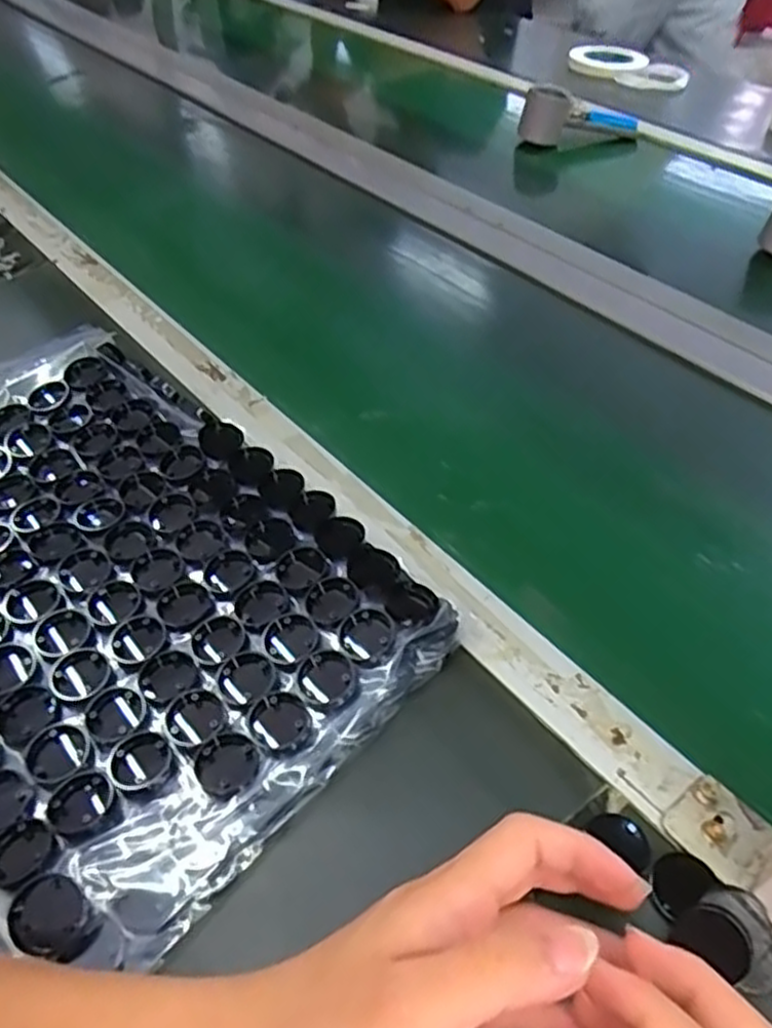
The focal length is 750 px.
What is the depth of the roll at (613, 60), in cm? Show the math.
Endpoints: (567, 61), (649, 61)
True size ≈ 12.8 cm
Apparent size = 649 - 567 = 82 px
Distance from the camera = focal length × true size / apparent size = 750 × 12.8 / 82 = 117.1 cm
